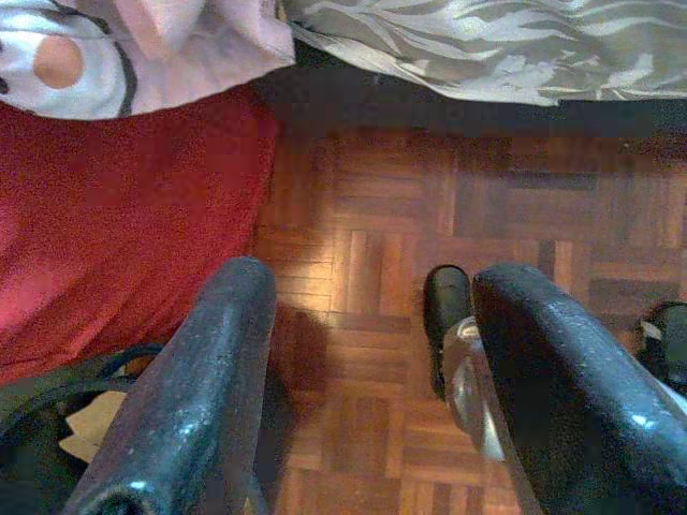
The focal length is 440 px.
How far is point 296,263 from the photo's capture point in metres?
0.67

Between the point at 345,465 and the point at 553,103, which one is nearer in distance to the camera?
the point at 553,103

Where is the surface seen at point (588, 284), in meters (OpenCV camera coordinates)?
(0.367, 0.042, 0.636)

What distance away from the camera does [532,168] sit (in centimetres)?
63.3

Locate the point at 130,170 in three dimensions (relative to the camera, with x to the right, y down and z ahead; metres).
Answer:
(-0.183, -0.075, 0.370)

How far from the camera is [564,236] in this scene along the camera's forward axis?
635 millimetres

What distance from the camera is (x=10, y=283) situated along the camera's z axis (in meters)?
0.30

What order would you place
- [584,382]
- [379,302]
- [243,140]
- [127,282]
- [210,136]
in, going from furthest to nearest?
[379,302] > [243,140] > [210,136] > [127,282] > [584,382]

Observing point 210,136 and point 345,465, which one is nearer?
point 210,136

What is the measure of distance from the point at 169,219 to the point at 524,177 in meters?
0.49

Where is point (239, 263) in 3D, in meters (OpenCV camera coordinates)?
(-0.022, 0.001, 0.094)

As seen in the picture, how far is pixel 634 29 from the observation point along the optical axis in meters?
0.32

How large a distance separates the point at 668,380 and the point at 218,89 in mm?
694

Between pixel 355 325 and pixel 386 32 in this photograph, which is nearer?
pixel 386 32

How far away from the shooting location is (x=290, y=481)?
69.6cm

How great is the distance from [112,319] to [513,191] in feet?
1.80

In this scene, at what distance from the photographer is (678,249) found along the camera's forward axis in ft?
2.04

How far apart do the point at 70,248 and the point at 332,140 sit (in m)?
0.41

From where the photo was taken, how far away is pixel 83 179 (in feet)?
1.08

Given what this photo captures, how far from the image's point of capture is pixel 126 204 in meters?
0.37

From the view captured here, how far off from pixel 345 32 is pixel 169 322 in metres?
0.35

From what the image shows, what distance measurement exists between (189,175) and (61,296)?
16.7 centimetres

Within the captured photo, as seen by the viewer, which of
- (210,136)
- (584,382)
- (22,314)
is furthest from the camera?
(210,136)
